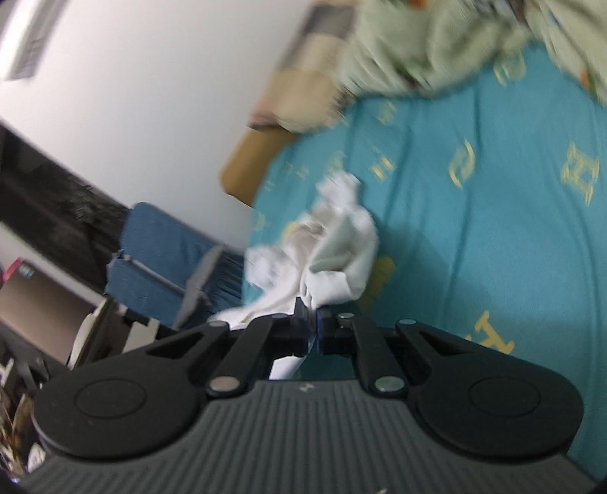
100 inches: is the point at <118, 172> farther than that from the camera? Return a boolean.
False
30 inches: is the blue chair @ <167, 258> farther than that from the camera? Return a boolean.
True
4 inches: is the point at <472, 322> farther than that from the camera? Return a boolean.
True
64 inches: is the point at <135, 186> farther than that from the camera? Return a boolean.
False
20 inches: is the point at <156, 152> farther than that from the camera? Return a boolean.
True
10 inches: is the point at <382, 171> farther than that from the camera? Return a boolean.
True
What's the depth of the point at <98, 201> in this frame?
53.6 inches.
